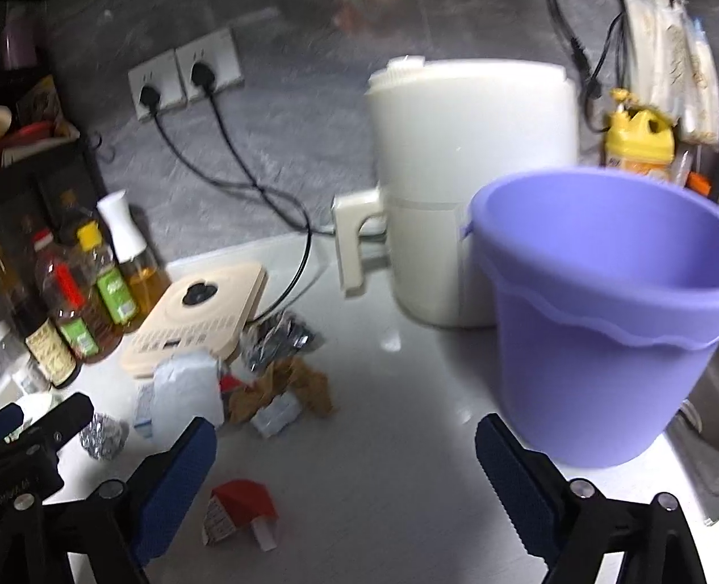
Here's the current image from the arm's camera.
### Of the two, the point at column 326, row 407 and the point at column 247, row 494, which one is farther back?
the point at column 326, row 407

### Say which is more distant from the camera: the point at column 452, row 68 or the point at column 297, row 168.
the point at column 297, row 168

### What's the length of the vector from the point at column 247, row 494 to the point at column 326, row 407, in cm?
about 9.8 cm

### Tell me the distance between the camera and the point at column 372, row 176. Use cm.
about 48.8 cm

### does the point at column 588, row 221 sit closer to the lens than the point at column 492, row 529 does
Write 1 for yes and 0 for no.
0

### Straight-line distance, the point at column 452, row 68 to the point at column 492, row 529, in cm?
about 32.6 cm

